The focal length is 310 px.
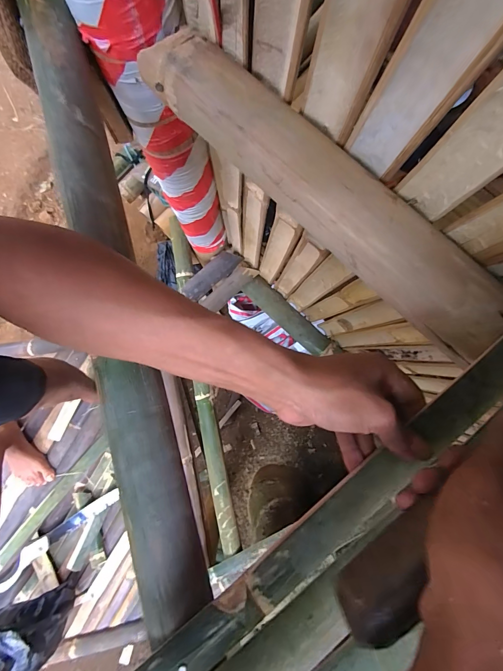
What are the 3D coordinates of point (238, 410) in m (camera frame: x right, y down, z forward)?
(-0.065, 0.364, 1.576)

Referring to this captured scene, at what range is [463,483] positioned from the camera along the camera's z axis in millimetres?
161

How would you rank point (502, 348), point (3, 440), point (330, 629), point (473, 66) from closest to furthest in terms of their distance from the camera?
point (473, 66), point (330, 629), point (502, 348), point (3, 440)

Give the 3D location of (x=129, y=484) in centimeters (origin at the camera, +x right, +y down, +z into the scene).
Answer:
(-9.5, 11.4, 24.9)

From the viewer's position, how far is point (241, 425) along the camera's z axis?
1579 millimetres

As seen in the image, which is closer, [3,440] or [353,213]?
[353,213]

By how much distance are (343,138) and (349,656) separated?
1.368ft

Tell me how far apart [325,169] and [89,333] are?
240 millimetres

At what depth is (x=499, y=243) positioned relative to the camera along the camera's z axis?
0.260 meters

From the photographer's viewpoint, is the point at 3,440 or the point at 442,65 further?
the point at 3,440

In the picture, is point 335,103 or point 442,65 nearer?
point 442,65

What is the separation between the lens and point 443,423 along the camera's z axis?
9.73 inches

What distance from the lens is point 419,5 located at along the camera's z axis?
0.562 feet

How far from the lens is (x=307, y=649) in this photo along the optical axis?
0.753ft

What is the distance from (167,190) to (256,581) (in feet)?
1.947

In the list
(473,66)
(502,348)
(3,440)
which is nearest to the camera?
(473,66)

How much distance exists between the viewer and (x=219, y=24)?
0.287 metres

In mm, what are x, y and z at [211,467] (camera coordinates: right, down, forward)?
(-107, 344, 843)

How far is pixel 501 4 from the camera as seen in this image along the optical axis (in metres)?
0.153

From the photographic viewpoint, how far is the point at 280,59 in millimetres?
278

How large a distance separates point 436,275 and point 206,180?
18.37 inches

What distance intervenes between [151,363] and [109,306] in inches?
2.04

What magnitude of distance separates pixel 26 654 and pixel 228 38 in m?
1.140
